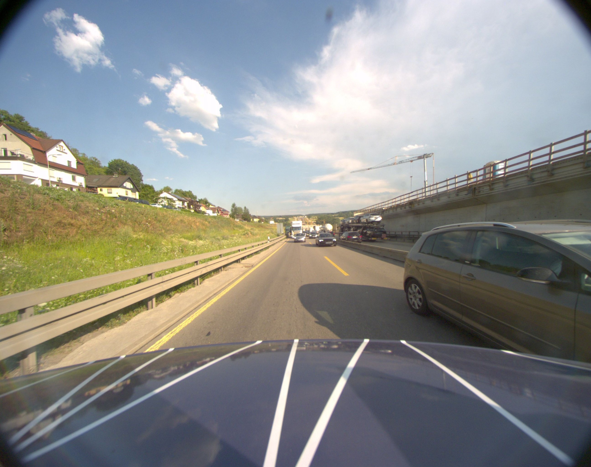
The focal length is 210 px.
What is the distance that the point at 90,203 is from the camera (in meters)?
19.2

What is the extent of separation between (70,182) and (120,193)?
1458 centimetres

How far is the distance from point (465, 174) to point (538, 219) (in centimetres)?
656

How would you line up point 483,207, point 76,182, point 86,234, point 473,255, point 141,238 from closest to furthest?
point 473,255, point 86,234, point 141,238, point 483,207, point 76,182

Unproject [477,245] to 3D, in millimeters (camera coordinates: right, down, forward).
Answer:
(2411, 129, 2765)

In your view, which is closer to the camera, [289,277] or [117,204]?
[289,277]

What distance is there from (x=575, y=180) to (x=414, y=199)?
15.9 meters

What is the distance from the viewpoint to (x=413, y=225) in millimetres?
30027

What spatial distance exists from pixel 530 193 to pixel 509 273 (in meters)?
17.4

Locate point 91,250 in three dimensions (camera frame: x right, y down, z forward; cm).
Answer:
(-1165, 83, 1178)

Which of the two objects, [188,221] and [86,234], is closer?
[86,234]

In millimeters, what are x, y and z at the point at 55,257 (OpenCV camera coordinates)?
(-11104, 983, 9537)

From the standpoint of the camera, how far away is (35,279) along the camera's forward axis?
6.15 meters

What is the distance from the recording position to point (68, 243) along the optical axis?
12.4 meters

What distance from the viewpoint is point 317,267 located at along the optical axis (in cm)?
986

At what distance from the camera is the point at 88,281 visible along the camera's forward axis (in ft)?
21.6

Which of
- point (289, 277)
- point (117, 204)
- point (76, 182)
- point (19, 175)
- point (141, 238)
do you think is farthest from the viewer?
point (76, 182)

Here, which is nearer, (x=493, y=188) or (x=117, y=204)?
(x=493, y=188)

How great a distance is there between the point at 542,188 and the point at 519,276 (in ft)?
54.9

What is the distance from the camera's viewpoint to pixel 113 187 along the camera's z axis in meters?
55.8

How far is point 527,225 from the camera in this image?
49.1 ft

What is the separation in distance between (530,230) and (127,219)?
33915 millimetres

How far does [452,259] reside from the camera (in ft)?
11.0
